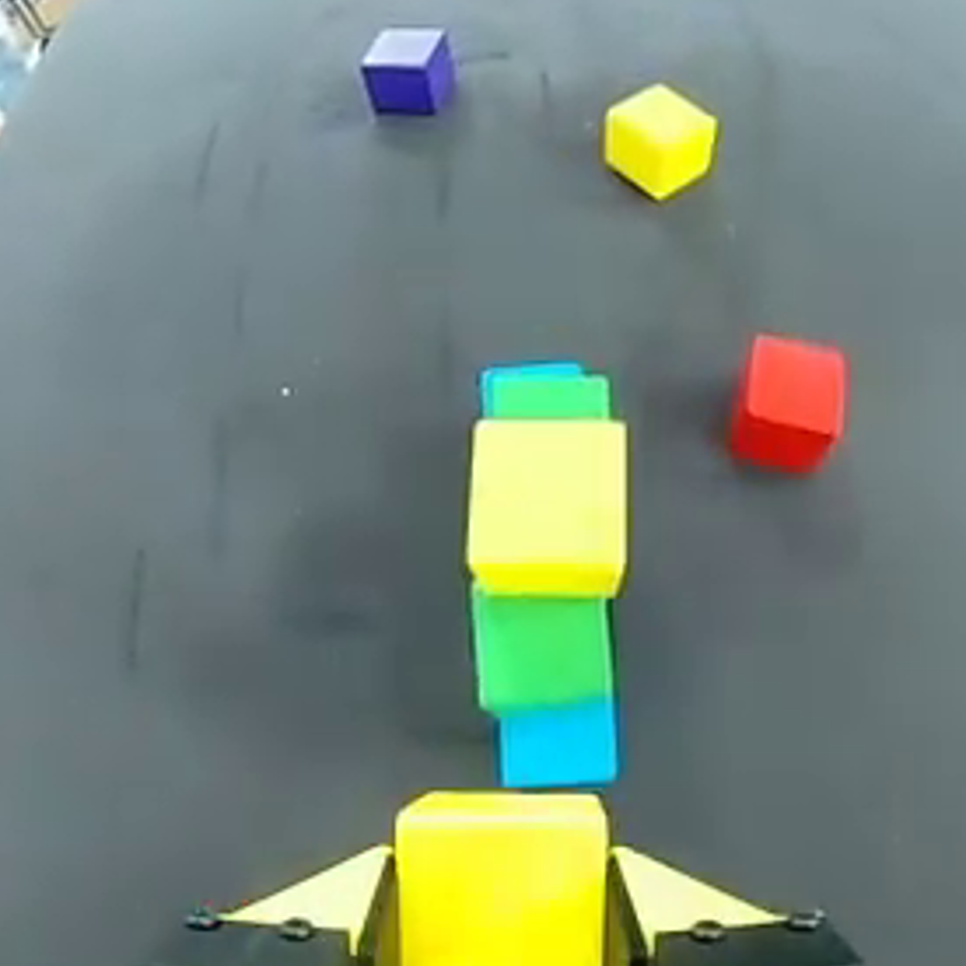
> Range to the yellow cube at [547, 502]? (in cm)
I'd say 15 centimetres.
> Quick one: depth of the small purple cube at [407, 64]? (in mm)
Around 256 millimetres.
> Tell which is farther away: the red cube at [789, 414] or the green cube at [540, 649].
Looks like the red cube.
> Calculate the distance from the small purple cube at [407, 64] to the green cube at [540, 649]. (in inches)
I get 10 inches.
